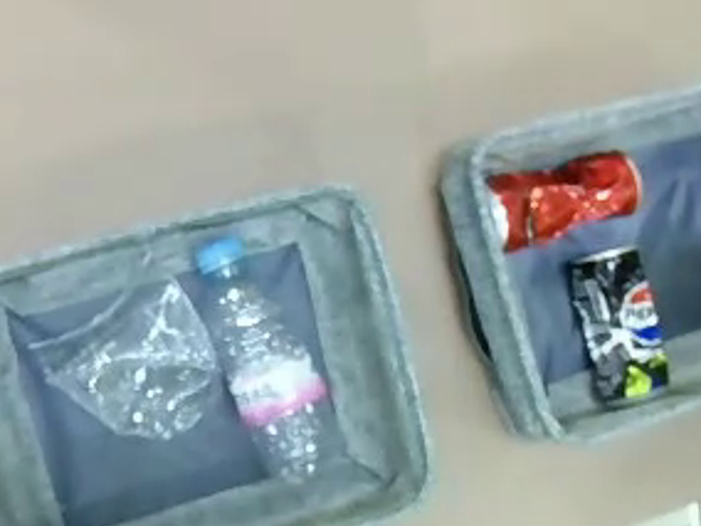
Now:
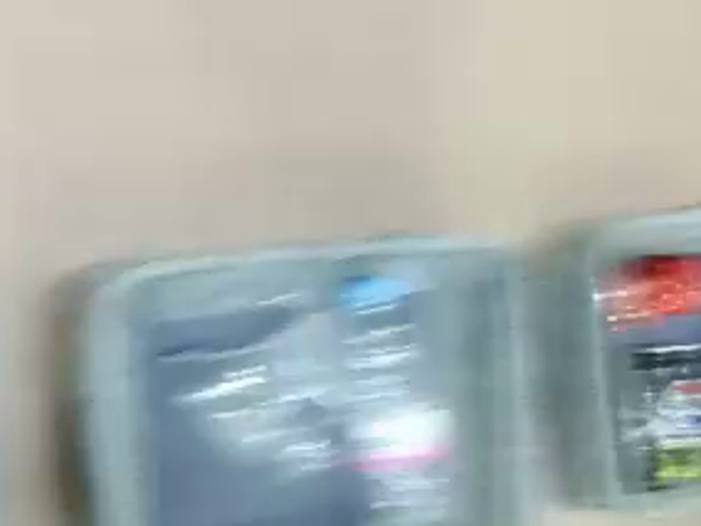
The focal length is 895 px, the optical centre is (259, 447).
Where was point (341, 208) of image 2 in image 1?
[201, 179]
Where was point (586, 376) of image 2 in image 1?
[493, 299]
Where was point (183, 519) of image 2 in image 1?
[92, 487]
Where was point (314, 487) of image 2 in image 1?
[212, 445]
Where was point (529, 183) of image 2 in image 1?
[415, 110]
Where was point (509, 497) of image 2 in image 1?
[406, 435]
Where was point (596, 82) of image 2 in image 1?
out of view
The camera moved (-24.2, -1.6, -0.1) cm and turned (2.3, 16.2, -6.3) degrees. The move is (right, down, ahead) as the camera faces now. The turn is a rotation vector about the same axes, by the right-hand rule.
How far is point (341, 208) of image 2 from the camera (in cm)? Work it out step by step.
In image 1: (201, 179)
Lens distortion: too large to triangulate
Depth ≈ 57.7 cm
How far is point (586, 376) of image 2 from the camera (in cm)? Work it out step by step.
In image 1: (493, 299)
Lens distortion: too large to triangulate
Depth ≈ 62.4 cm
